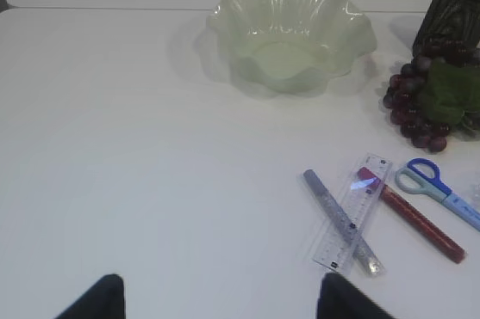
- required lateral move for the ruler: Right
- end effector to the ruler axial: 10.5 inches
